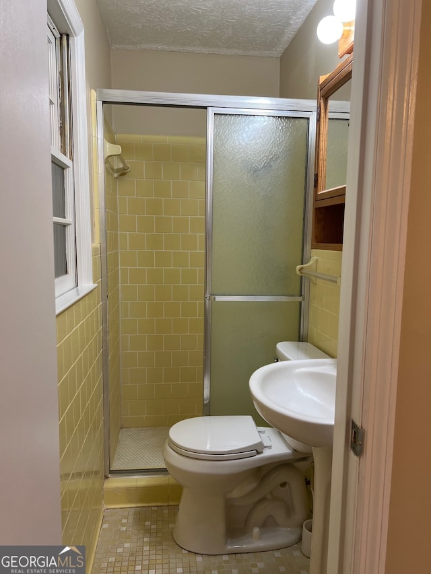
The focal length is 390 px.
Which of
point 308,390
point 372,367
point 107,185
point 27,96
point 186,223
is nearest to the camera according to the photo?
point 27,96

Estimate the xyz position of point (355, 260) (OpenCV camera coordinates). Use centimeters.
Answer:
(26, -5, 72)

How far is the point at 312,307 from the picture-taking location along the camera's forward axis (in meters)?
2.08

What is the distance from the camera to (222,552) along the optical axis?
1771 millimetres

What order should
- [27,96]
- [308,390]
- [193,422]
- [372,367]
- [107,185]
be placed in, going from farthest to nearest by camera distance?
[107,185], [193,422], [308,390], [372,367], [27,96]

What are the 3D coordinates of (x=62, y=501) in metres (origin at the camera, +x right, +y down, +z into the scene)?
(-0.48, 0.67, 1.21)

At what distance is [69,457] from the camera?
131cm

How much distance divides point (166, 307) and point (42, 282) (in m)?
2.15

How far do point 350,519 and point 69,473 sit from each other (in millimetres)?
948

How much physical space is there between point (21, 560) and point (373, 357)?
644 mm

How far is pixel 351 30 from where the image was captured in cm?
150

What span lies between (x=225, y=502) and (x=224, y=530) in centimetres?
13

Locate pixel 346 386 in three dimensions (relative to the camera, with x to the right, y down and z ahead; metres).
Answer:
(0.25, 0.19, 0.76)

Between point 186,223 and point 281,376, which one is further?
point 186,223

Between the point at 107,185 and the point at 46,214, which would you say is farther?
the point at 107,185

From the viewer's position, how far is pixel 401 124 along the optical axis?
0.63 meters

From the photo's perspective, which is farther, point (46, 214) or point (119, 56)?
point (119, 56)

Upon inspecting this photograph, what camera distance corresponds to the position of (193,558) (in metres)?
1.75

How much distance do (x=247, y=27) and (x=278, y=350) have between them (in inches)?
74.2

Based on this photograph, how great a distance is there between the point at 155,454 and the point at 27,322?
208 cm

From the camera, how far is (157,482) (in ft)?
6.89

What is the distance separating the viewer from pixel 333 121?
1728mm

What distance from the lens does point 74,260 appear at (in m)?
1.65
